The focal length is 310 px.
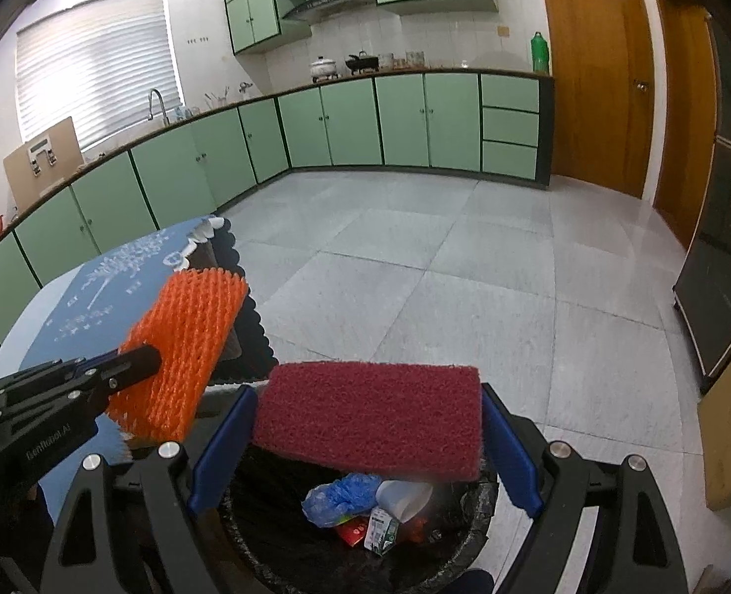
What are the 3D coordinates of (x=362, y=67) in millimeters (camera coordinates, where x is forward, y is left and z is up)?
(1826, 22, 1744)

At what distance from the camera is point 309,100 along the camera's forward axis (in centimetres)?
199.0

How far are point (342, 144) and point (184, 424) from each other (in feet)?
7.769

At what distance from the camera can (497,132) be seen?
61.16 inches

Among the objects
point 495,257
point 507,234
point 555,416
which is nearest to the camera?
point 555,416

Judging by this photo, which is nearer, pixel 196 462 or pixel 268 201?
pixel 196 462

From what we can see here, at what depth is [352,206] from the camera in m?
1.656

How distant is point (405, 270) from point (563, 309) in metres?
0.585

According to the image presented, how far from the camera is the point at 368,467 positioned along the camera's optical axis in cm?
8.3

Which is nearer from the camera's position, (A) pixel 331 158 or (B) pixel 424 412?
(B) pixel 424 412

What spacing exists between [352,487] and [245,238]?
1444mm

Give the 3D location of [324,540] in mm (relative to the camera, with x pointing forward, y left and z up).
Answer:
(376, 68, -396)

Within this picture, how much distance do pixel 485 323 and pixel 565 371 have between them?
285 millimetres

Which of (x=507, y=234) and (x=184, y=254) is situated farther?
(x=507, y=234)

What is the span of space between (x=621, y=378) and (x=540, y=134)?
1494 mm

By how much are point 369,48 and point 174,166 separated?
5.870 feet

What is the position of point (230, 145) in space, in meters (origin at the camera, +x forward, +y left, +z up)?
(1.880, 0.993, 1.125)

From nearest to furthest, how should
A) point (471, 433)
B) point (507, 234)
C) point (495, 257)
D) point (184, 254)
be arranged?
point (471, 433)
point (184, 254)
point (495, 257)
point (507, 234)

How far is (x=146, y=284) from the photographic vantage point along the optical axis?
0.294m

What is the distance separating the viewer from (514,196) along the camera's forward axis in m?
1.563

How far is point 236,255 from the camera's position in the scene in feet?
1.736

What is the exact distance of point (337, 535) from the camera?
416 millimetres

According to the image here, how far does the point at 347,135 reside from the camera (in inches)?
81.23
